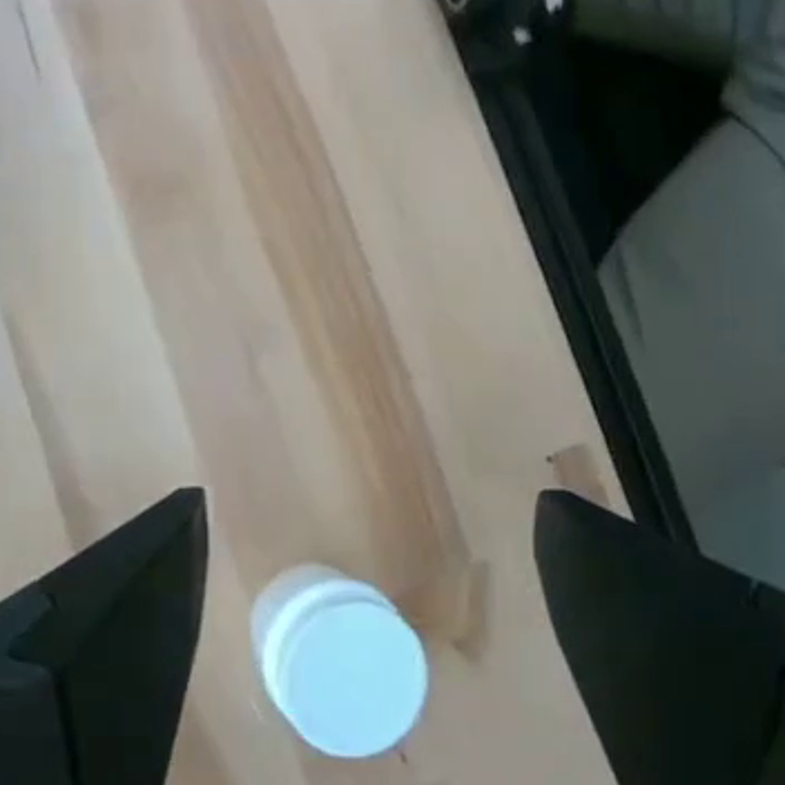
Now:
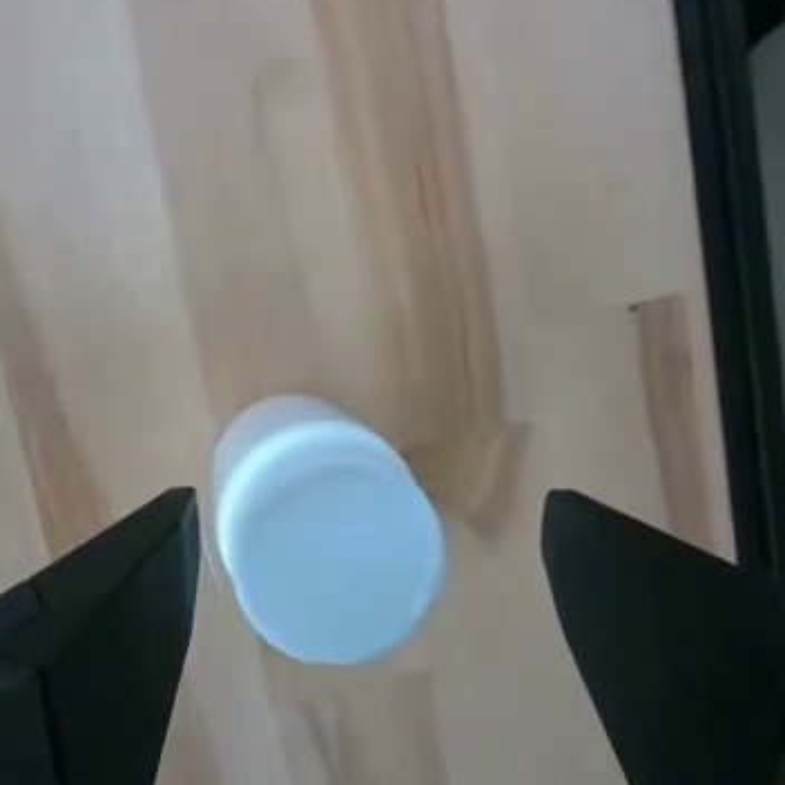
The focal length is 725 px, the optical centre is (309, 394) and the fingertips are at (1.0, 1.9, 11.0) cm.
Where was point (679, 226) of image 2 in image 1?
[571, 391]
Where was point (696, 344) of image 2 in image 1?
[605, 479]
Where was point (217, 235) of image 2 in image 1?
[232, 454]
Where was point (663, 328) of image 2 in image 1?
[577, 471]
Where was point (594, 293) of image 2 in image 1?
[519, 448]
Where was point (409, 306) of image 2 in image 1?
[379, 480]
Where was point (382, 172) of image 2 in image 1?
[345, 389]
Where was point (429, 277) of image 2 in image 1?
[391, 458]
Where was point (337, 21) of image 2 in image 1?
[298, 289]
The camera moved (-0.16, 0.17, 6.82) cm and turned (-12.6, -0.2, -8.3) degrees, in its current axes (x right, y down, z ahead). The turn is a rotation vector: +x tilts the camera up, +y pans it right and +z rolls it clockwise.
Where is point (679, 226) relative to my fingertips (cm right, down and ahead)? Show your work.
In image 1: (571, 391)
Lens distortion: small
Without the rotation = (571, 391) rotated by (12.6, 0.2, 8.3) degrees = (588, 269)
Parallax in x = 588 - 679 = -91 px
Pixels from centre = 588 - 309 = 279 px
Depth = (focal length * move right - pixels from centre * move ahead) / parallax = (725 * (-0.16) - 279 * 6.82) / (-91) = (-116 - 1902.78) / (-91) = -2018.78 / (-91) = 22.2 cm
Right of the camera = (x - centre x) * depth / focal length = (679 - 309) * 22.2 / 725 = 11.3 cm
Down from the camera = (y - centre y) * depth / focal length = (226 - 394) * 22.2 / 725 = -5.1 cm
From the fingertips = (right, down, depth) - fingertips = (11.3, -5.1, 22.2) - (1.0, 1.9, 11.0) = (10.3, -7.0, 11.2) cm
Between the fingers? no
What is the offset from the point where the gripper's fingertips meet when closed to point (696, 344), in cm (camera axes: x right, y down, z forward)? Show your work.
In image 1: (605, 479)
Lens distortion: small
Without the rotation = (605, 479) rotated by (12.6, 0.2, 8.3) degrees = (602, 361)
Parallax in x = 602 - 696 = -94 px
Pixels from centre = 602 - 309 = 293 px
Depth = (focal length * move right - pixels from centre * move ahead) / parallax = (725 * (-0.16) - 293 * 6.82) / (-94) = (-116 - 1998.26) / (-94) = -2114.26 / (-94) = 22.5 cm
Right of the camera = (x - centre x) * depth / focal length = (696 - 309) * 22.5 / 725 = 12.0 cm
Down from the camera = (y - centre y) * depth / focal length = (344 - 394) * 22.5 / 725 = -1.6 cm
From the fingertips = (right, down, depth) - fingertips = (12.0, -1.6, 22.5) - (1.0, 1.9, 11.0) = (11.0, -3.5, 11.5) cm
Between the fingers? no
